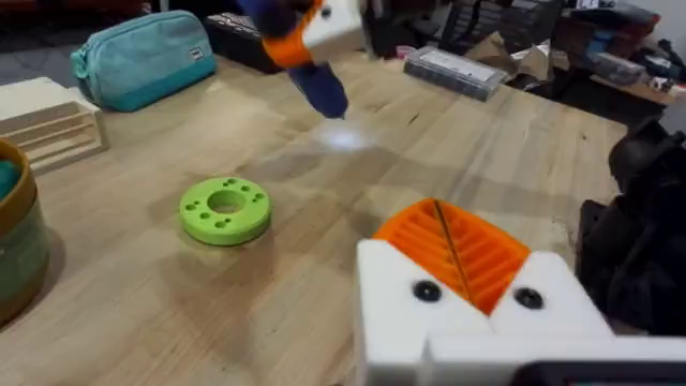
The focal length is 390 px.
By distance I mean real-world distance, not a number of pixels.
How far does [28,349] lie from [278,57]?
290mm

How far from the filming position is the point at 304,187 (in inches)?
18.34

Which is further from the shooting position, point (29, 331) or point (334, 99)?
point (334, 99)

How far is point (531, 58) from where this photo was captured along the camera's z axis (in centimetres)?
155.4

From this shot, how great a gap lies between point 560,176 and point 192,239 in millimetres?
529

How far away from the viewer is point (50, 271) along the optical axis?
32.1 centimetres

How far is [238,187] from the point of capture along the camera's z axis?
41.2 centimetres

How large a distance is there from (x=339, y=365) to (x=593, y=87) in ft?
6.493

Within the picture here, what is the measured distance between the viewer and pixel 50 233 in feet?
1.153

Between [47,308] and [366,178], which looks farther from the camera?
[366,178]

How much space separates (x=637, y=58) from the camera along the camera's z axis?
1.789 meters

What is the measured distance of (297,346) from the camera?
0.994 feet

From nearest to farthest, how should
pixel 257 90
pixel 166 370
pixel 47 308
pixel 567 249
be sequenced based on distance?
1. pixel 166 370
2. pixel 47 308
3. pixel 567 249
4. pixel 257 90

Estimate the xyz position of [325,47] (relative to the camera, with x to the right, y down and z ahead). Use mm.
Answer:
(-13, -128, 336)

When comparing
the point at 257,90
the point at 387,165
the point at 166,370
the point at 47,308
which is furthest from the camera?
the point at 257,90

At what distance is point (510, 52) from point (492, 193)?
1.378 meters

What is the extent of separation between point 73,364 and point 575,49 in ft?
7.059

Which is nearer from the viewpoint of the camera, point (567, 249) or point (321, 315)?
point (321, 315)

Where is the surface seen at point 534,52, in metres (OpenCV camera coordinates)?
(0.769, -0.573, 1.543)

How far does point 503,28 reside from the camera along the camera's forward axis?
1.741 m

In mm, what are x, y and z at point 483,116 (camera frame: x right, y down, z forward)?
(269, -151, 730)

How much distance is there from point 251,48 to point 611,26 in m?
1.811

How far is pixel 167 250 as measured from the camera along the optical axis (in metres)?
0.357
